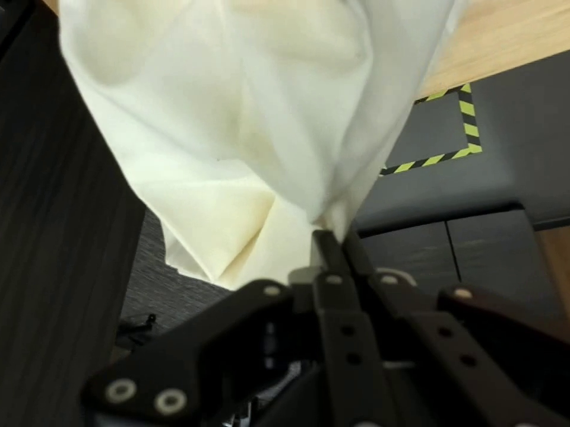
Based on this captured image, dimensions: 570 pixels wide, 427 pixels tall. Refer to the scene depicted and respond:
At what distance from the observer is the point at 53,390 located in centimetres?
64.5

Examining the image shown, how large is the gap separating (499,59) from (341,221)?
0.552m

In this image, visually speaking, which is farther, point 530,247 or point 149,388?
point 530,247

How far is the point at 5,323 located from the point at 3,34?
54.4 centimetres

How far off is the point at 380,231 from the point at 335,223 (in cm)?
264.4

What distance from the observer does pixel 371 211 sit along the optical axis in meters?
2.620

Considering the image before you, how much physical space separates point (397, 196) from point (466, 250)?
18.21 inches

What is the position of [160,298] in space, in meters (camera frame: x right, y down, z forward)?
(-1.068, 0.728, 3.660)

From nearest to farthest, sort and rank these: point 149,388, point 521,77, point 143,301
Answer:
point 149,388 → point 521,77 → point 143,301

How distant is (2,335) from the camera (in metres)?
0.608

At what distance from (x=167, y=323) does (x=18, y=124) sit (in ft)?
11.828

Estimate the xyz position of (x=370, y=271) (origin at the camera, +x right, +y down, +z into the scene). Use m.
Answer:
(0.026, 0.018, 0.136)

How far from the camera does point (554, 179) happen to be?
2374 mm

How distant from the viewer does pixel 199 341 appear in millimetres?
97

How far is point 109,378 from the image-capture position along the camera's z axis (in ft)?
0.278

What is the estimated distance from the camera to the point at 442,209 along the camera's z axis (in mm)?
2599

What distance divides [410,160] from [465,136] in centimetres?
27.3

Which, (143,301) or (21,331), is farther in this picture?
(143,301)

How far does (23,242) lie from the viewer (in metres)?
0.685

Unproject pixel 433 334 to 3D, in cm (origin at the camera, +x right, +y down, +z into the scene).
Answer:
(3.2, 2.6, 9.7)

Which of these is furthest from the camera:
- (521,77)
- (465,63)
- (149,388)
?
(521,77)

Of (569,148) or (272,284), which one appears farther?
(569,148)

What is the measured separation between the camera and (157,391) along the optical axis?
0.082 metres
